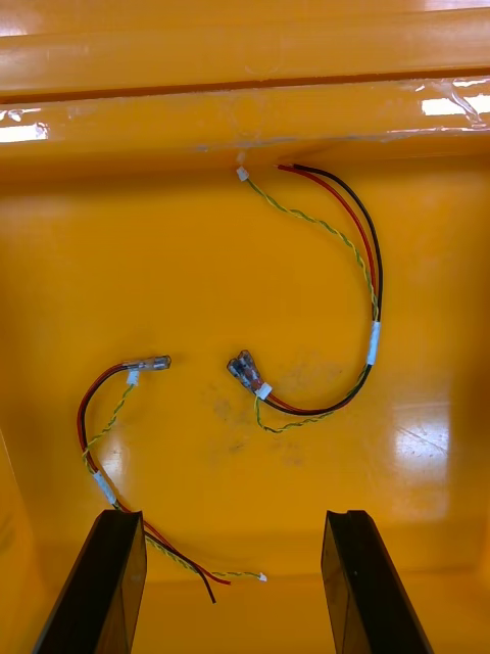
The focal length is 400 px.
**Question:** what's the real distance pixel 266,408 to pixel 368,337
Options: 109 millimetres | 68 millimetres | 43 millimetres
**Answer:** 68 millimetres

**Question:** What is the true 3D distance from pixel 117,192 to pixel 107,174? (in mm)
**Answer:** 9 millimetres

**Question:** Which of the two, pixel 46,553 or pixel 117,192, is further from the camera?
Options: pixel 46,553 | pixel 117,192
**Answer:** pixel 46,553

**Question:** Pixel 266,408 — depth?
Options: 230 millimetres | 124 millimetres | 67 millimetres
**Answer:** 230 millimetres

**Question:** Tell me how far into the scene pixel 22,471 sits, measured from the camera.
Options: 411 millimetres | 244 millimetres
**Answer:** 244 millimetres

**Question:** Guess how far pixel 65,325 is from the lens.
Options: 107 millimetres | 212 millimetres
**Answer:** 212 millimetres

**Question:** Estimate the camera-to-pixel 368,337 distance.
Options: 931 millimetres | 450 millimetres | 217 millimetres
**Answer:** 217 millimetres

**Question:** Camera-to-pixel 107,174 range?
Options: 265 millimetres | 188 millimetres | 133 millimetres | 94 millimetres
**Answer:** 188 millimetres

